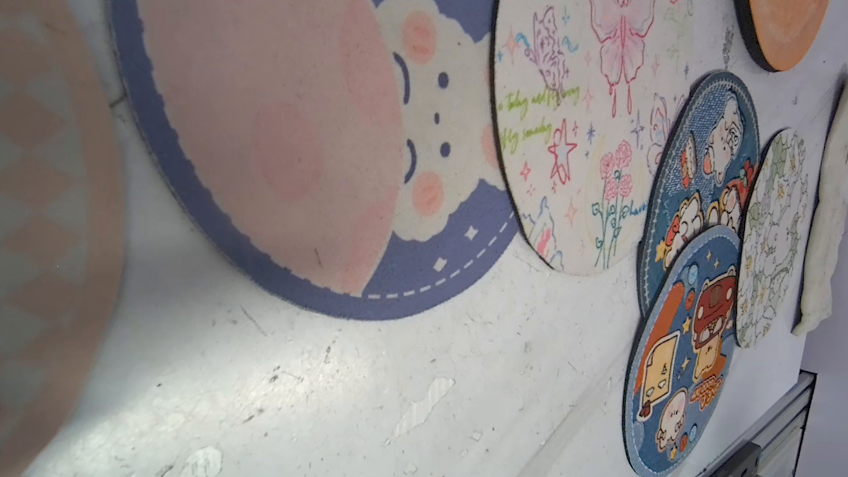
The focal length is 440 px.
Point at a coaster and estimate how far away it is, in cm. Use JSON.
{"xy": [686, 344], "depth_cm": 31.2}
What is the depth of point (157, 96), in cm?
10.8
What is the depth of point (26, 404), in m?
0.10
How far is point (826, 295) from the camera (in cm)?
51.8
